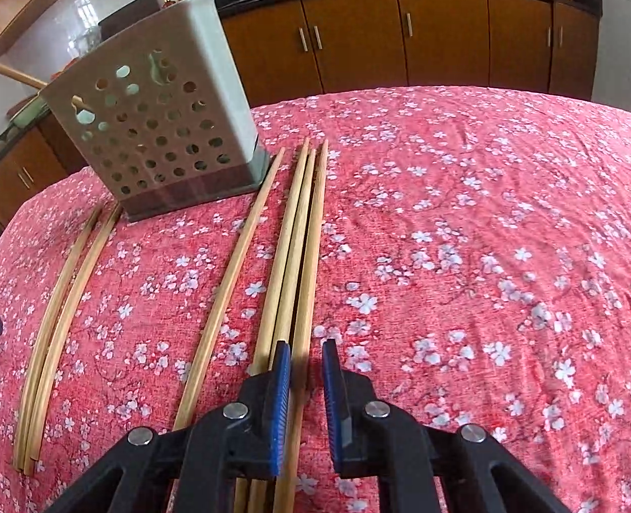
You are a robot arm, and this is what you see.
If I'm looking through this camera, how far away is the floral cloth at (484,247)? Approximately 150 millimeters.
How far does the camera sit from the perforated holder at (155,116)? Roughly 168 millimeters from the viewpoint.
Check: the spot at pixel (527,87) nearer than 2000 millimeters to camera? yes
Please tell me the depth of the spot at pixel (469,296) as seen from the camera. Looks like 135 millimeters.
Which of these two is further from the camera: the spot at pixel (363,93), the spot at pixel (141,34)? That's the spot at pixel (363,93).
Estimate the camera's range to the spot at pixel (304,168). Around 222 millimeters.
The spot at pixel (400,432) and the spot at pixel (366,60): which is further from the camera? That's the spot at pixel (366,60).
